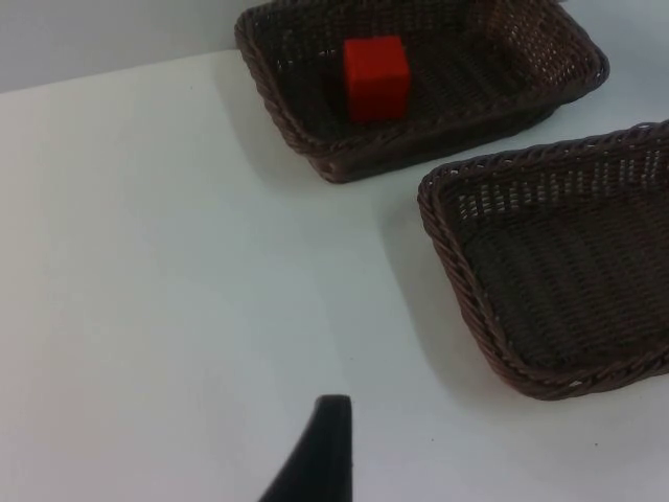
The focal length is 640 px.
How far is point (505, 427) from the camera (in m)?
0.439
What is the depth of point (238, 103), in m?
0.606
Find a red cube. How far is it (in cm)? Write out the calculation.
Location: (374, 62)
Edge pixels: (374, 38), (380, 119)
Size in pixels = √((380 − 374)² + (119 − 38)²) = 81 px
Actual size ≈ 6.8 cm
Depth = focal length × actual size / size in pixels = 640 × 6.8 / 81 = 53.7 cm
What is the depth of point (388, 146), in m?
0.493
